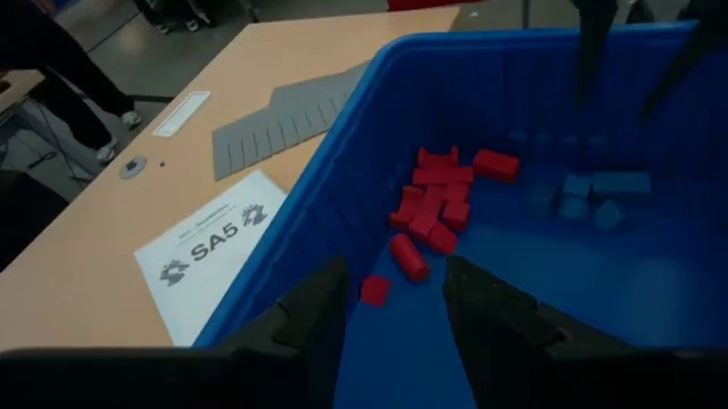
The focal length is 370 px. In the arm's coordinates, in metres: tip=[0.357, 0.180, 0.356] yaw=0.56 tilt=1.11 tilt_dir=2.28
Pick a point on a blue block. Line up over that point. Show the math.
Blue block: at (607, 215)
Where the gripper would land: below the image
Gap right in the image: about 0.203 m
Gap up in the image: about 0.236 m
Image right, in the arm's axes = (cos(yaw), sin(yaw)) = (cos(0.56), sin(0.56)) = (0.847, 0.531)
Image up, in the arm's axes = (-sin(yaw), cos(yaw)) = (-0.531, 0.847)
Move = gap right * image right + gap up * image up = 0.203 * (0.847, 0.531) + 0.236 * (-0.531, 0.847) = (0.047, 0.308) m
New position = tip + move = (0.357, 0.180) + (0.047, 0.308) = (0.404, 0.488) m
Distance to move = sqrt(0.047^2 + 0.308^2) = 0.312 m
Lined up before the move (within 0.02 m)? 0.312 >= 0.02, so no
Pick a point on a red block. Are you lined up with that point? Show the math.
Red block: at (403, 249)
Where the gripper would land: below the image
Gap right in the image: about -0.051 m
Gap up in the image: about 0.231 m
Image right, in the arm's axes = (cos(yaw), sin(yaw)) = (cos(0.56), sin(0.56)) = (0.847, 0.531)
Image up, in the arm's axes = (-sin(yaw), cos(yaw)) = (-0.531, 0.847)
Move = gap right * image right + gap up * image up = -0.051 * (0.847, 0.531) + 0.231 * (-0.531, 0.847) = (-0.166, 0.169) m
New position = tip + move = (0.357, 0.180) + (-0.166, 0.169) = (0.191, 0.349) m
Distance to move = sqrt((-0.166)^2 + 0.169^2) = 0.237 m
Lined up (within 0.02 m)? 0.237 >= 0.02, so no
